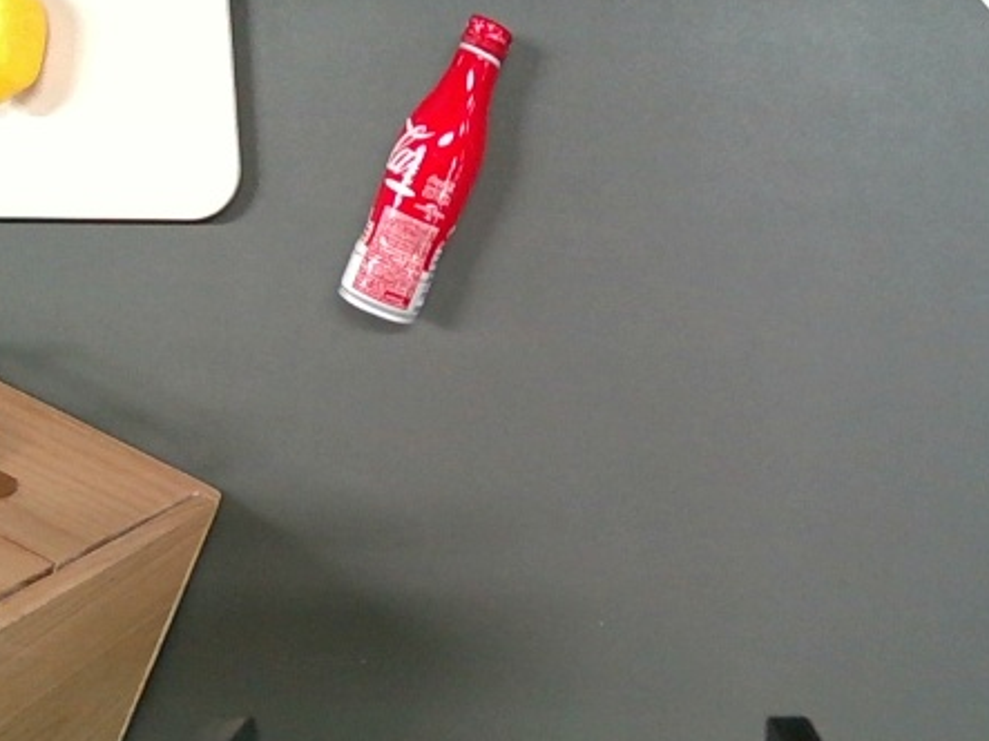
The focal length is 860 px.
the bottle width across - 5.1 centimetres.
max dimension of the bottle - 18.5 centimetres.
